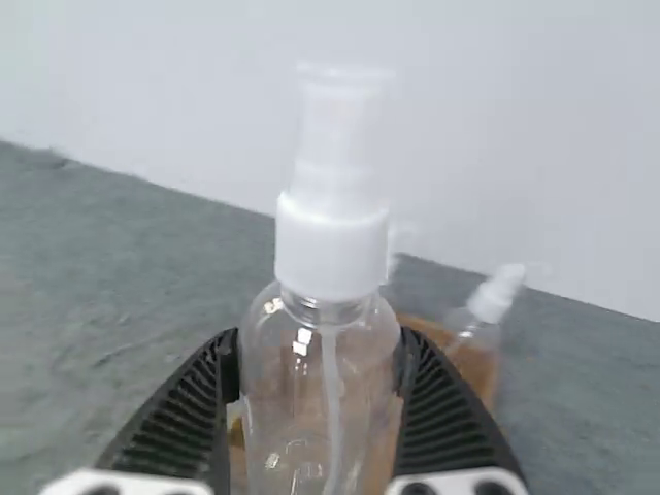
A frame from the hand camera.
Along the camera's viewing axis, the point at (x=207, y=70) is 17.9 in out.
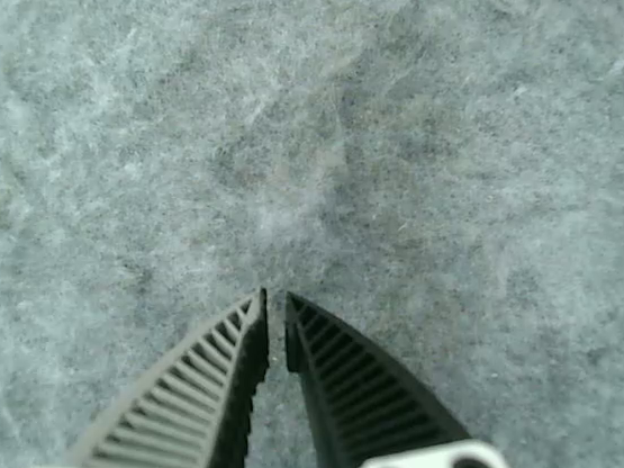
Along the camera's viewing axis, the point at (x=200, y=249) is 5.7 in out.
